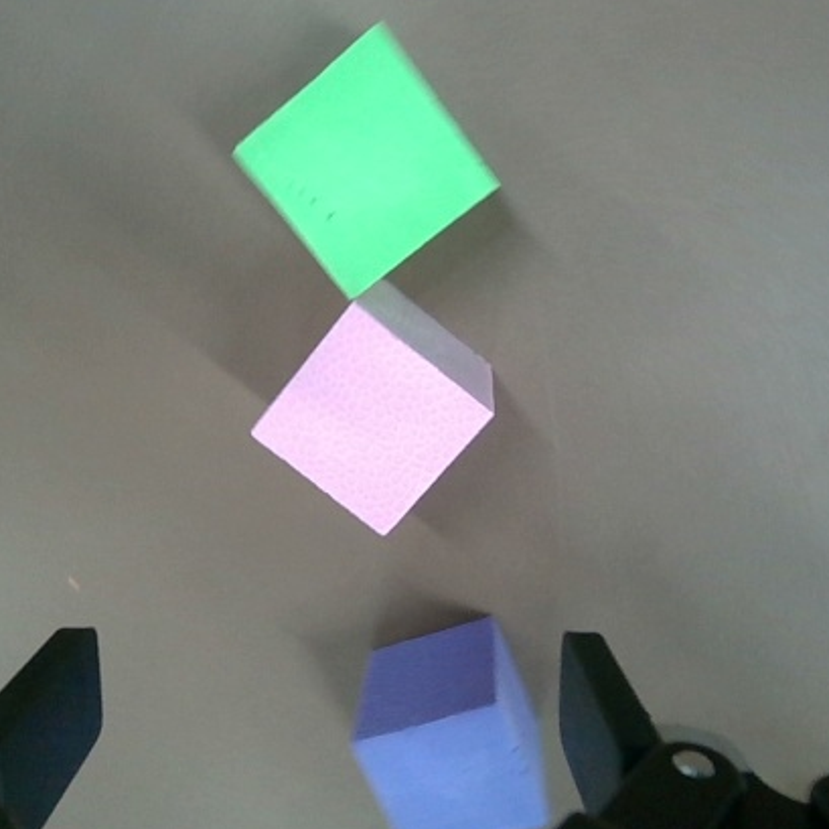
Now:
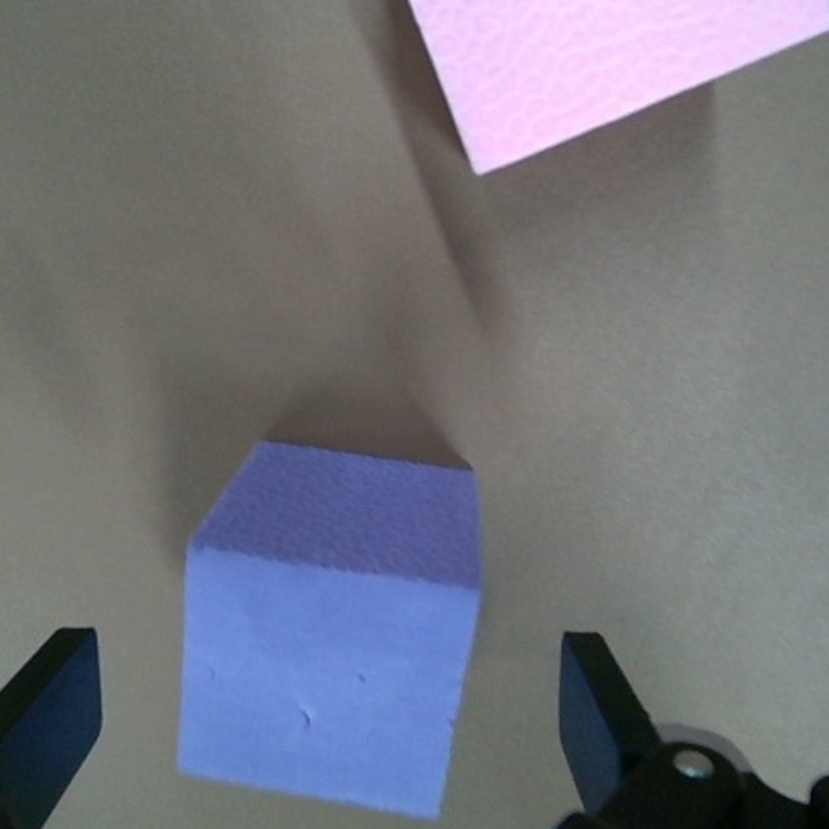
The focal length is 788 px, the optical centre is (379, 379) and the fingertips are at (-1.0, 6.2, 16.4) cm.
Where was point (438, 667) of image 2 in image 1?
[500, 748]
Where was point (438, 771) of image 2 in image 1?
[531, 799]
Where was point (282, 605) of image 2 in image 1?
[410, 751]
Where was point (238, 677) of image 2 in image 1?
[410, 795]
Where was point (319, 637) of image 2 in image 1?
[435, 759]
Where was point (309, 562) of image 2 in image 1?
[412, 725]
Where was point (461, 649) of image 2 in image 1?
[505, 733]
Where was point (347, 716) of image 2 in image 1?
[472, 791]
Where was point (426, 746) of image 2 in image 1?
[518, 790]
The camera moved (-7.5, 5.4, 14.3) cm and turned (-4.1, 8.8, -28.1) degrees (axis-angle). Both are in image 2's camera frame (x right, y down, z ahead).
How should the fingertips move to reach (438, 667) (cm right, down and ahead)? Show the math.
In image 1: (500, 748)
Lens distortion: small
Corrected for the turn = (500, 748) rotated by (4.1, -8.8, 28.1) degrees = (212, 669)
Parallax in x = 212 - 438 = -226 px
Pixels from centre = 212 - 379 = -167 px
Depth = (focal length * move right - pixels from centre * move ahead) / parallax = (788 * (-7.5) - (-167) * 14.3) / (-226) = (-5910 - (-2388.1)) / (-226) = -3521.9 / (-226) = 15.6 cm
Right of the camera = (x - centre x) * depth / focal length = (438 - 379) * 15.6 / 788 = 1.2 cm
Down from the camera = (y - centre y) * depth / focal length = (667 - 379) * 15.6 / 788 = 5.7 cm
From the fingertips = (right, down, depth) - fingertips = (1.2, 5.7, 15.6) - (-1.0, 6.2, 16.4) = (2.2, -0.5, -0.8) cm
Between the fingers? maybe
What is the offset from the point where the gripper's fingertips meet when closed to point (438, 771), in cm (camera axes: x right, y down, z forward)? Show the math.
In image 1: (531, 799)
Lens distortion: small
Corrected for the turn = (531, 799) rotated by (4.1, -8.8, 28.1) degrees = (216, 724)
Parallax in x = 216 - 438 = -222 px
Pixels from centre = 216 - 379 = -163 px
Depth = (focal length * move right - pixels from centre * move ahead) / parallax = (788 * (-7.5) - (-163) * 14.3) / (-222) = (-5910 - (-2330.9)) / (-222) = -3579.1 / (-222) = 16.1 cm
Right of the camera = (x - centre x) * depth / focal length = (438 - 379) * 16.1 / 788 = 1.2 cm
Down from the camera = (y - centre y) * depth / focal length = (771 - 379) * 16.1 / 788 = 8.0 cm
From the fingertips = (right, down, depth) - fingertips = (1.2, 8.0, 16.1) - (-1.0, 6.2, 16.4) = (2.2, 1.8, -0.3) cm
Between the fingers? no
